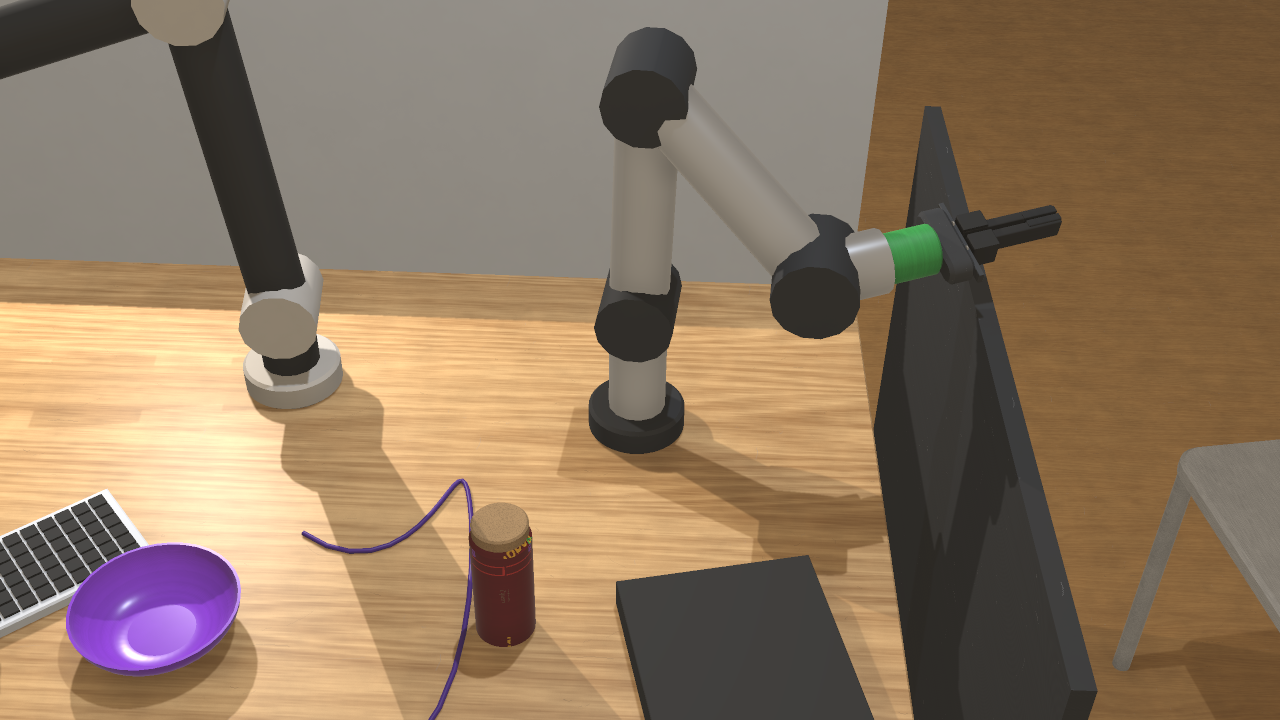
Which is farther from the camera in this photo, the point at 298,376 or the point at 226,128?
the point at 298,376

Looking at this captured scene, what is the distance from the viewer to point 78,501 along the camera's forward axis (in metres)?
1.582

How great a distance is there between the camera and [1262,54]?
4.117 metres

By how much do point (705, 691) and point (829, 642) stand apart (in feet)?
0.459

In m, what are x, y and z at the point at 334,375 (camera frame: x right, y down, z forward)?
(-0.373, 0.019, 1.742)

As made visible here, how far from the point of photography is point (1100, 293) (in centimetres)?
317.9

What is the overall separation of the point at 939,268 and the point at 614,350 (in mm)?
376

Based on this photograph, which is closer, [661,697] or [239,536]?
[661,697]

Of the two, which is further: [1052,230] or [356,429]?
[356,429]

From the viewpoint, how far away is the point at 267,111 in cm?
191.8

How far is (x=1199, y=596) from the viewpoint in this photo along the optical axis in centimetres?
247.8

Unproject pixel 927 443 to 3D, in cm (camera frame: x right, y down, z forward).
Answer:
(34.1, 9.9, 169.2)

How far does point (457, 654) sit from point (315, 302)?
48.4 centimetres

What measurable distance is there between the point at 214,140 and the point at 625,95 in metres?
0.458

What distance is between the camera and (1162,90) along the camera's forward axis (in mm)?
3934

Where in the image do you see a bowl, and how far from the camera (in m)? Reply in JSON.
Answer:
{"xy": [154, 609], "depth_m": 1.475}

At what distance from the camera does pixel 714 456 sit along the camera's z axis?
1.678 metres

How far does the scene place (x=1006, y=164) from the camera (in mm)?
3609
